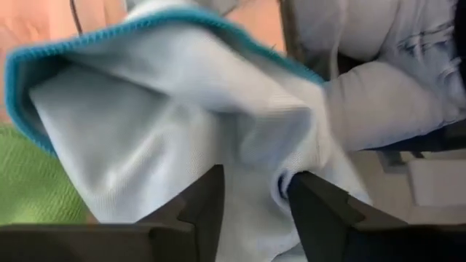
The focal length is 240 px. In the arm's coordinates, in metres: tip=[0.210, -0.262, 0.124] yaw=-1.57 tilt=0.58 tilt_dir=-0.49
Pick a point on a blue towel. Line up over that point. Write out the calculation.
Blue towel: pixel (254, 193)
Where the gripper would land: (256, 174)
Error right in the image ≈ -0.001 m
Error up in the image ≈ -0.008 m
Image right, in the arm's axes = (cos(yaw), sin(yaw)) = (cos(-1.57), sin(-1.57)) = (0.001, -1.000)
Image up, in the arm's axes = (-sin(yaw), cos(yaw)) = (1.000, 0.001)
Move = error right × image right + error up × image up = -0.001 × (0.001, -1.000) + (-0.008) × (1.000, 0.001) = (-0.008, 0.001) m
New position = tip + move = (0.210, -0.262) + (-0.008, 0.001) = (0.202, -0.261) m
Length of the move = √((-0.008)² + 0.001²) = 0.008 m
Lined up before the move (within 0.02 m)? 0.008 < 0.02, so yes
